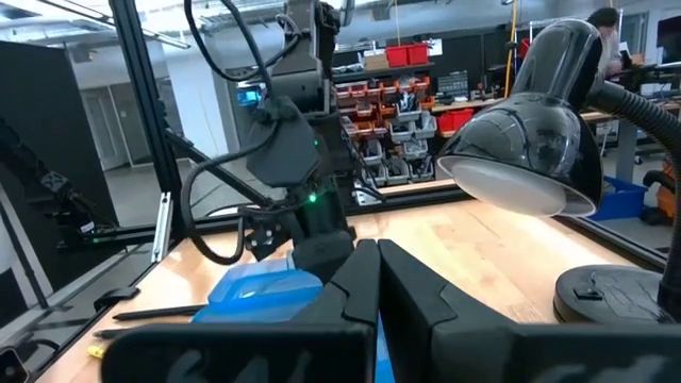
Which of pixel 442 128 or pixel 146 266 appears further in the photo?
pixel 442 128

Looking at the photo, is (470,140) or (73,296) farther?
(73,296)

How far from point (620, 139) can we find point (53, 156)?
4.24m

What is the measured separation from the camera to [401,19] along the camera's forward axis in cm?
419.2

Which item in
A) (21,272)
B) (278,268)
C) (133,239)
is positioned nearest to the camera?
(278,268)

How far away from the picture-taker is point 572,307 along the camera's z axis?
33.5cm

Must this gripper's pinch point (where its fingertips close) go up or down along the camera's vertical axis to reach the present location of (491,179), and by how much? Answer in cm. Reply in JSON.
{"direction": "up", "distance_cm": 2.9}

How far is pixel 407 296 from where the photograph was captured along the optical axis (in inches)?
2.74

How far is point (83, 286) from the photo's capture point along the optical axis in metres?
2.57

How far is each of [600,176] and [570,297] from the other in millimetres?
164

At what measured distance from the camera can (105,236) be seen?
2.602 ft

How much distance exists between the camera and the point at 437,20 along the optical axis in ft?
13.60

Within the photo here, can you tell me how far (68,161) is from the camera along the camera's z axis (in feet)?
8.22

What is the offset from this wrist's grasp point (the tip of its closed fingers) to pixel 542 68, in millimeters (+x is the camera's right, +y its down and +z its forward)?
(152, -119, 170)

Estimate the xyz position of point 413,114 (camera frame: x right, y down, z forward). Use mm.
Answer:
(456, -500, 2216)

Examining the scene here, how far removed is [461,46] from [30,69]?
3.75 meters

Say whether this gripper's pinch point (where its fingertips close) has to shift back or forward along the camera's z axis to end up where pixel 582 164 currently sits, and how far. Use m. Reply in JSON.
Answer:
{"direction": "forward", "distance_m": 0.132}

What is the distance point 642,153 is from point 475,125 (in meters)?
3.87

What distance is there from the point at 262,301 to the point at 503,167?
1.004ft

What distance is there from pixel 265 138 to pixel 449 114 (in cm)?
220.0

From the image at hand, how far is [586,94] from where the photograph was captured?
278mm

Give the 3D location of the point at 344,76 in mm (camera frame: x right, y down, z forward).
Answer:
(14, -757, 2249)

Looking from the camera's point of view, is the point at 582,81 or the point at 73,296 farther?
the point at 73,296

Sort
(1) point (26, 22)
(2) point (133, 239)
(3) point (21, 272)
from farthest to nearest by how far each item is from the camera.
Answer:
(1) point (26, 22), (3) point (21, 272), (2) point (133, 239)

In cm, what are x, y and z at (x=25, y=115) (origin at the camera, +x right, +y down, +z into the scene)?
(-205.5, -49.9, 222.3)

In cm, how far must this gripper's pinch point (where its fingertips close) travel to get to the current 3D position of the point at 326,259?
21.3

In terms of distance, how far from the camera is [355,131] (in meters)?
2.24
